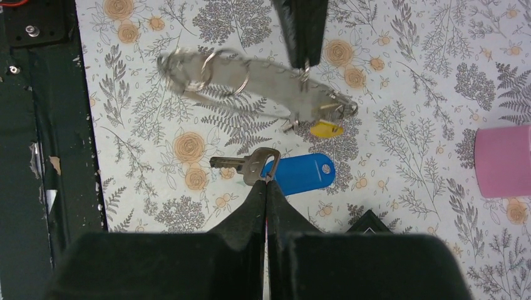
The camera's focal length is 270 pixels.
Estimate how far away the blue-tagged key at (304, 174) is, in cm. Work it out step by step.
Real size ~ 2.1 cm
Edge pixels: (301, 156), (308, 190)
Apparent size = sqrt((308 - 301)**2 + (190 - 156)**2) = 35 px
Depth = focal length * real size / apparent size = 270 * 2.1 / 35 = 16.2 cm
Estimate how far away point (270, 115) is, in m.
0.355
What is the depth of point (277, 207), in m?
0.102
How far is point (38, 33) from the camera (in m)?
0.341
